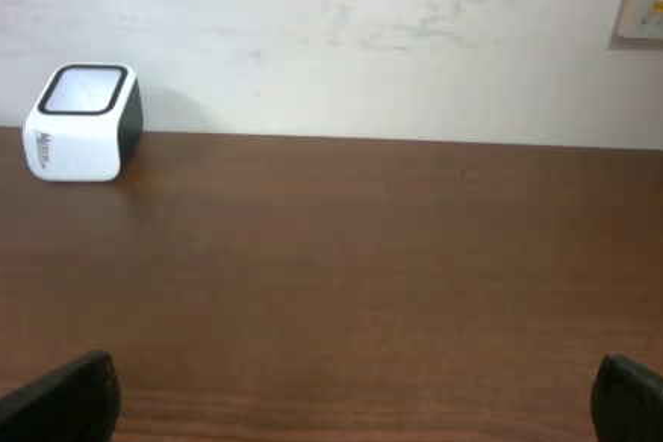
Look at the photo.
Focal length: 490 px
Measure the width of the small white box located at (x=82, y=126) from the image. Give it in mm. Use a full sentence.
The estimated width of the small white box located at (x=82, y=126) is 114 mm.
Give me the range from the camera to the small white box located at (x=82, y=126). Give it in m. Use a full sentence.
The small white box located at (x=82, y=126) sits 0.473 m from the camera.
